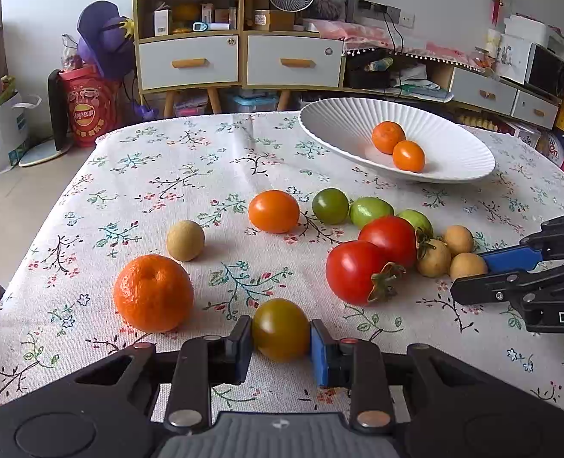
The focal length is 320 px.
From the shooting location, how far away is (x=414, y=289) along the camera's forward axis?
19.2cm

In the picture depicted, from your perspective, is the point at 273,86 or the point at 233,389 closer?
the point at 233,389

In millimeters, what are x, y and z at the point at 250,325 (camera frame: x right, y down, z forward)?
(-14, 43, 138)

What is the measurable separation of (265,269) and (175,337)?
2.78 inches

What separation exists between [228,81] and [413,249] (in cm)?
110.1

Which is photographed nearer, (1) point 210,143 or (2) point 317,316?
(2) point 317,316

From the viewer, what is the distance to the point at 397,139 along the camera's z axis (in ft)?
1.040

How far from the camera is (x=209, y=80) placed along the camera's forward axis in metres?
1.070

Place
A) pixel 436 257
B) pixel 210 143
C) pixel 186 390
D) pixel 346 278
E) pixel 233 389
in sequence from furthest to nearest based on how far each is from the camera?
1. pixel 210 143
2. pixel 436 257
3. pixel 346 278
4. pixel 233 389
5. pixel 186 390

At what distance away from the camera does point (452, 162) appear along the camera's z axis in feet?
0.989

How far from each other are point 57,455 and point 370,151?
13.85 inches

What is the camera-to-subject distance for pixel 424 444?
4.5 cm

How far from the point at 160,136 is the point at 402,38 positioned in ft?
3.924

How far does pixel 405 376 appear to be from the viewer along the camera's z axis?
8.7cm

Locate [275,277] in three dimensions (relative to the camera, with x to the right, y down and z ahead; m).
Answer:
(-0.004, 0.030, 0.195)

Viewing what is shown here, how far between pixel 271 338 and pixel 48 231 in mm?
218

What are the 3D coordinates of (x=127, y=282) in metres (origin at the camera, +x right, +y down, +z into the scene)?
(-0.075, 0.025, 0.142)

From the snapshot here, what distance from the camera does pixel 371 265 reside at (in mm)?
165

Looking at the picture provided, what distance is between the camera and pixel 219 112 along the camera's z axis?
46.87 inches

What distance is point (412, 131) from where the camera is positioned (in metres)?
0.359

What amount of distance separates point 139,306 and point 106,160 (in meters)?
0.253

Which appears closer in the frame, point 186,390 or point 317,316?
point 186,390

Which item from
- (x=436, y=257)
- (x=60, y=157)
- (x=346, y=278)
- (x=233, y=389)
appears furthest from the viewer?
(x=60, y=157)
